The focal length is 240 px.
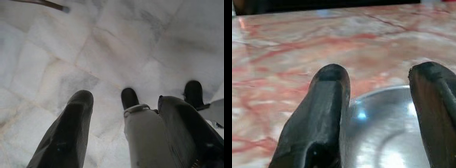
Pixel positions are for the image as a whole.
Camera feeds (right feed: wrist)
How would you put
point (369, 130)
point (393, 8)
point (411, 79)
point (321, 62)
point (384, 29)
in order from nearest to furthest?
point (411, 79), point (369, 130), point (321, 62), point (384, 29), point (393, 8)

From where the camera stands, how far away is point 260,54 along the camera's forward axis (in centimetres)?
53.8

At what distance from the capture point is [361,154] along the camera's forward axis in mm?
227

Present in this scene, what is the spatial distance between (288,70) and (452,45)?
0.348m

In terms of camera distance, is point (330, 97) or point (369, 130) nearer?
point (330, 97)

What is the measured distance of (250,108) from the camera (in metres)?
0.335

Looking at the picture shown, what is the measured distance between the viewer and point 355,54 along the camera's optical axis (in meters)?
0.496

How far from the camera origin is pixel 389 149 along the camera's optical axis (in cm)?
23.2

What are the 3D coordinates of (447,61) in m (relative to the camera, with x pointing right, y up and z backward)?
(0.190, 0.041, -0.434)

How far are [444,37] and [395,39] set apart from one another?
0.375 feet

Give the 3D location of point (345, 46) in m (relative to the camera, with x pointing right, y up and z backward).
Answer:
(0.003, 0.087, -0.544)

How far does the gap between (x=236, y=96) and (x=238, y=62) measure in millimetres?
160

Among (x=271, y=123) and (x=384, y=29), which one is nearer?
(x=271, y=123)

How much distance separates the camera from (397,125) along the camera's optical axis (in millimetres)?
255

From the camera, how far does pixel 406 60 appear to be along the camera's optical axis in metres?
0.450

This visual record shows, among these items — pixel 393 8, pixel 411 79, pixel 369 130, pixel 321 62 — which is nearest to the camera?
pixel 411 79

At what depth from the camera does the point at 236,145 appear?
0.877 feet

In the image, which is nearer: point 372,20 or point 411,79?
point 411,79

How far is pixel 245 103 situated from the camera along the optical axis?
1.142 ft

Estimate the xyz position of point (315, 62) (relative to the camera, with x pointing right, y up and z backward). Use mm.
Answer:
(-57, 43, -472)

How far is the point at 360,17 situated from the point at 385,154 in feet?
2.226

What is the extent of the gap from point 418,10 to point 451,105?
897 mm

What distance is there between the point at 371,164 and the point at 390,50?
1.083ft
